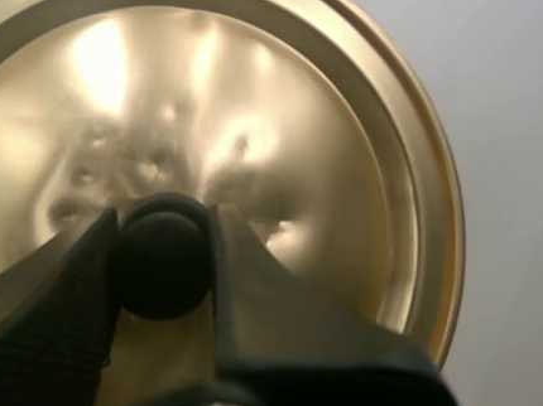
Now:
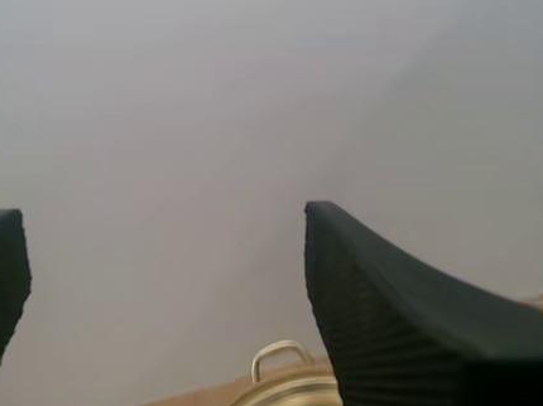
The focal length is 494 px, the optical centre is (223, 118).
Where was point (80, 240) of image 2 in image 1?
out of view
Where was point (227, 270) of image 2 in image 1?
out of view
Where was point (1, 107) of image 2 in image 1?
out of view
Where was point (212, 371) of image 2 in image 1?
out of view
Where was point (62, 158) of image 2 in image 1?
out of view
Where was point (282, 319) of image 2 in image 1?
out of view
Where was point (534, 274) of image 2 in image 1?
out of view
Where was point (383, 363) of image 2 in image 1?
on the gripper
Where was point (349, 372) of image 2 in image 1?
on the gripper
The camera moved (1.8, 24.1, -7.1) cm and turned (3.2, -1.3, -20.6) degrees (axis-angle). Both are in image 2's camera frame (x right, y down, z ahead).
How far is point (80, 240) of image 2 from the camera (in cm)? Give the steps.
Same point in image 1: out of view, so can't triangulate
Depth by eye ≈ 49.2 cm
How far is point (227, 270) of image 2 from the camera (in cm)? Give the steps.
Same point in image 1: out of view, so can't triangulate
Depth by eye ≈ 50.8 cm
